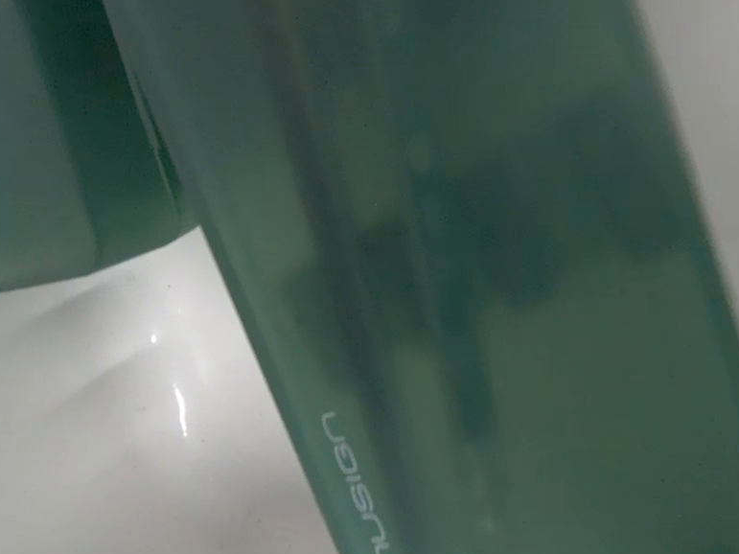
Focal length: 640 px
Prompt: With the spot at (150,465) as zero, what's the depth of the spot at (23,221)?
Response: -6.3 cm

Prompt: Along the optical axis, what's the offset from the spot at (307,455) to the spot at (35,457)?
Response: 6.3 cm

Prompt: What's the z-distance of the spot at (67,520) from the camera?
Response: 16.9 cm

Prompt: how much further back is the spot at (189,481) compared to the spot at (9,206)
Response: 6.7 cm

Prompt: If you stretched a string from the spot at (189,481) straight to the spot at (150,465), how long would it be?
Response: 1.2 cm

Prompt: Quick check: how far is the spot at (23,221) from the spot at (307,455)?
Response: 6.9 cm

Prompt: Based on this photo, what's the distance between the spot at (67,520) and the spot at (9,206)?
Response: 8.2 cm

